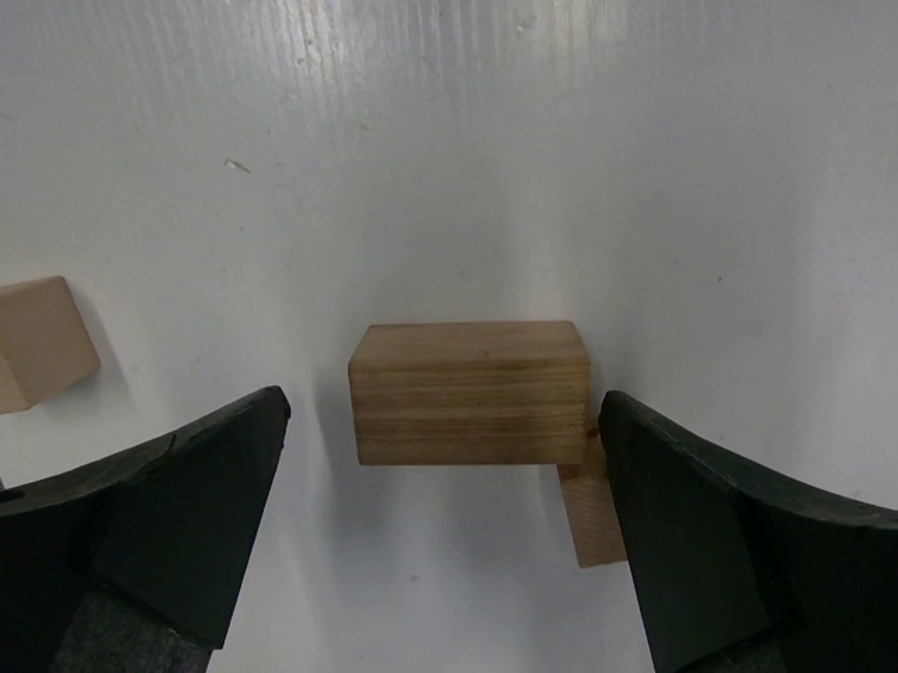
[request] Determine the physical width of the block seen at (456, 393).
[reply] Approx. 3.9 cm.
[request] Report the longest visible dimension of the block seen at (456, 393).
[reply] Approx. 5.9 cm.
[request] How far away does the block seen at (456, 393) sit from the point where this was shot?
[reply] Approx. 13.7 cm.
